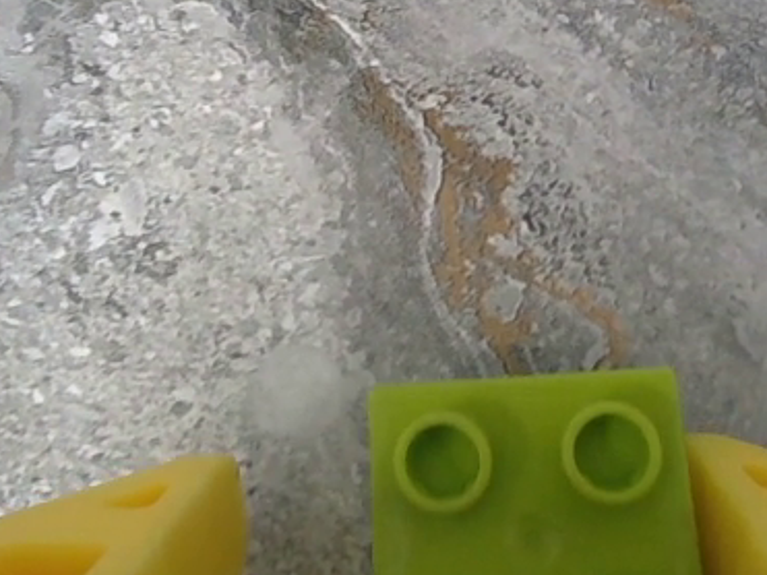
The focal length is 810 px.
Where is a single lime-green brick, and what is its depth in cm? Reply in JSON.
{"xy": [534, 532], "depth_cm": 7.6}
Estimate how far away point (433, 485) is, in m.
0.079
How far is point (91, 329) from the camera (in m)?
0.107
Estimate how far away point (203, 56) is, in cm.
11.7
